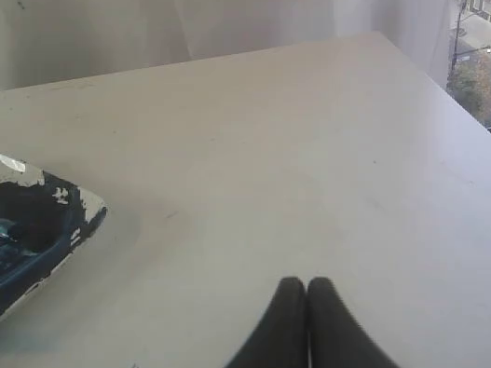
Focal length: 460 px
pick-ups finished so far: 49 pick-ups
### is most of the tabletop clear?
yes, it's mostly empty

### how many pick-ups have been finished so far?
49 pick-ups

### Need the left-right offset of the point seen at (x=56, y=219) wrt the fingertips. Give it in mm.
203mm left

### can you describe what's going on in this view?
it's a mostly bare, pale tabletop with a dark, worn container with chipped white edges poking in from the left. the dark tips of a gripper show at the bottom, and there's a light-coloured backdrop behind the table.

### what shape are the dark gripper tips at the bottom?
tapered, like narrow wedges

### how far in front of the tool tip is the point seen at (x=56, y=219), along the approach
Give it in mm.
261mm

